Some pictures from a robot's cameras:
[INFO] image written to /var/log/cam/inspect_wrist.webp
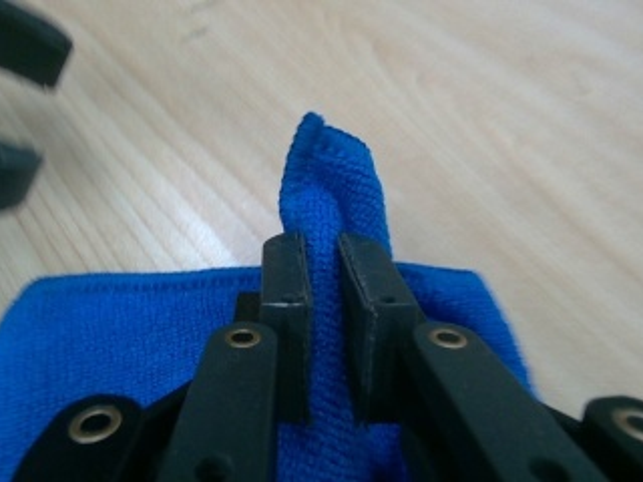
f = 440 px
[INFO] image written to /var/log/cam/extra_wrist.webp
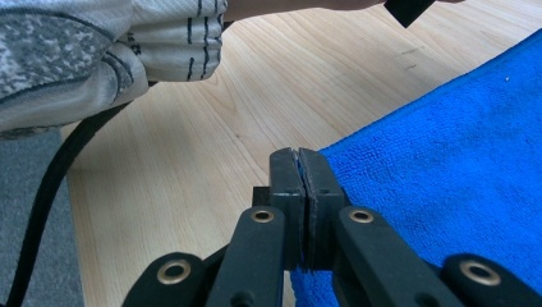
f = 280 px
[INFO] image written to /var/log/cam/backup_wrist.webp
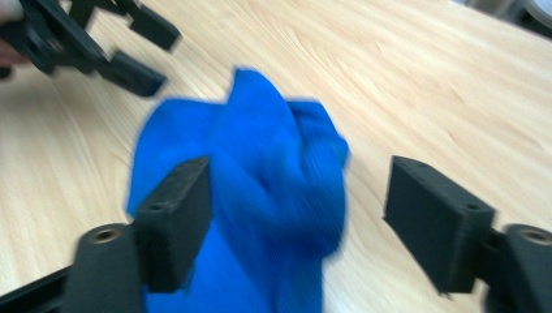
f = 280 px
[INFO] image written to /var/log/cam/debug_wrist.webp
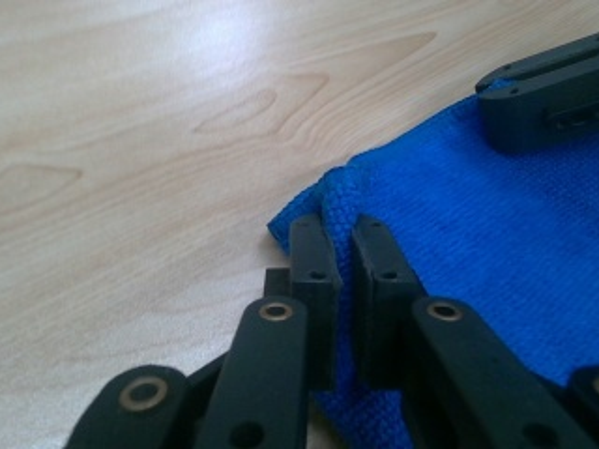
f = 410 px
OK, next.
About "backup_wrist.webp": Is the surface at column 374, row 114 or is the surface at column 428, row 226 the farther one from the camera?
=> The more distant is the surface at column 374, row 114.
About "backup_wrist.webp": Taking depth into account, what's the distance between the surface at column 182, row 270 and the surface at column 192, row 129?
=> Around 16.7 centimeters.
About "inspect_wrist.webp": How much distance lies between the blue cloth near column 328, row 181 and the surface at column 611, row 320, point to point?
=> Approximately 10.9 centimeters.
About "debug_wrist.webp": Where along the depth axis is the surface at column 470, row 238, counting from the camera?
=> About 11.9 centimeters from the camera.
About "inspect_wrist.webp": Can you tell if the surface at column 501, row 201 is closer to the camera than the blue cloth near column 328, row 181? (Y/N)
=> N
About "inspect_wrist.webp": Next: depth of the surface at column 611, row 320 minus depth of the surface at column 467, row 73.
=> Close to -6.3 centimeters.
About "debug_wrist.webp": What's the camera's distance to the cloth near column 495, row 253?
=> Its depth is about 11.7 centimeters.
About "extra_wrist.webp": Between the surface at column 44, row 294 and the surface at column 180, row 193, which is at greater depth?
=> The surface at column 44, row 294 is the farther one.
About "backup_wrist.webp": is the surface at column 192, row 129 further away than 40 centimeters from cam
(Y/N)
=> N
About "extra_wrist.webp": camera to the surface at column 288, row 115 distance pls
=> 22.4 centimeters.
